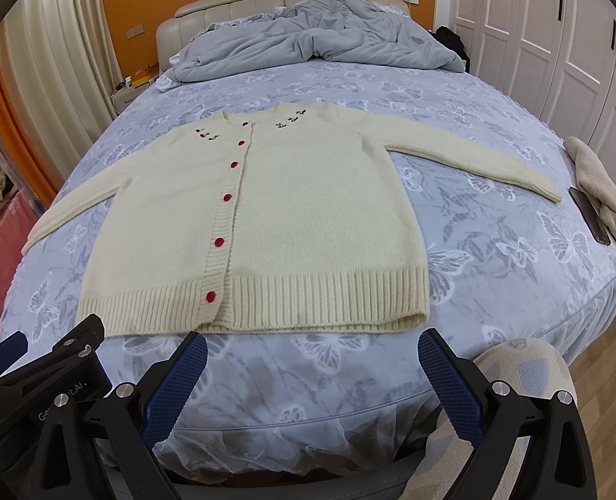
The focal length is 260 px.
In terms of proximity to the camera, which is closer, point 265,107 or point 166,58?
point 265,107

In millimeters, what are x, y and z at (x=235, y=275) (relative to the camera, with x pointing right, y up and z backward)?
(-80, -27, -282)

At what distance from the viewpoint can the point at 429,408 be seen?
0.698 feet

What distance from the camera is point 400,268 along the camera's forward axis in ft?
0.889

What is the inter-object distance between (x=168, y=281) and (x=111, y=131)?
0.825 meters

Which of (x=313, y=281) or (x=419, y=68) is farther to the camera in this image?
(x=419, y=68)

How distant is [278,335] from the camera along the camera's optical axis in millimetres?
251

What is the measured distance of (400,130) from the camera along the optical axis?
48.3 cm

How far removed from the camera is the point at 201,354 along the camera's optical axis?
0.102m

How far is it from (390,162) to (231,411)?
0.393 meters

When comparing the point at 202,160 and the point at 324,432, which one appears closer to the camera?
the point at 324,432

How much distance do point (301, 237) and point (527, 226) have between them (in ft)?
1.188

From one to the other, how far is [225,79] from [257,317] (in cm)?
100.5

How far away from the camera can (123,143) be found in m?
0.591

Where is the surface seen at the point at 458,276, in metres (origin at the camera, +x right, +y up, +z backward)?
(0.176, -0.029, -0.273)

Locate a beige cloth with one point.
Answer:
(606, 196)

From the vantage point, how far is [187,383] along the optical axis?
0.087 m

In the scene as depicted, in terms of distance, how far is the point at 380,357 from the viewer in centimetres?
23.2
